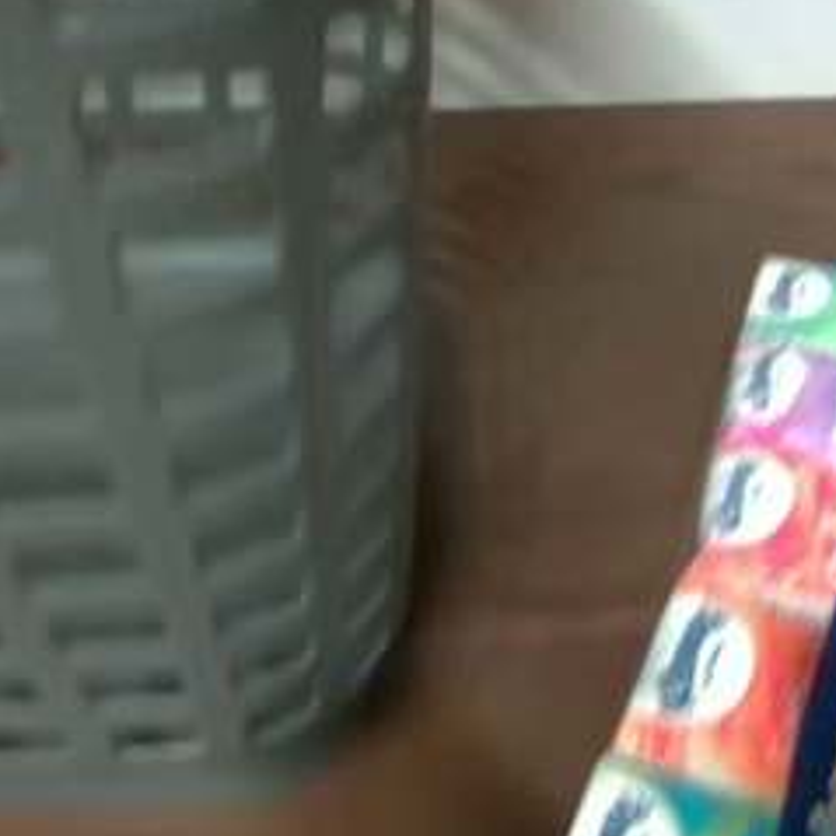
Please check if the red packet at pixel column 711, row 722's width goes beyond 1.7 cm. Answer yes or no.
yes

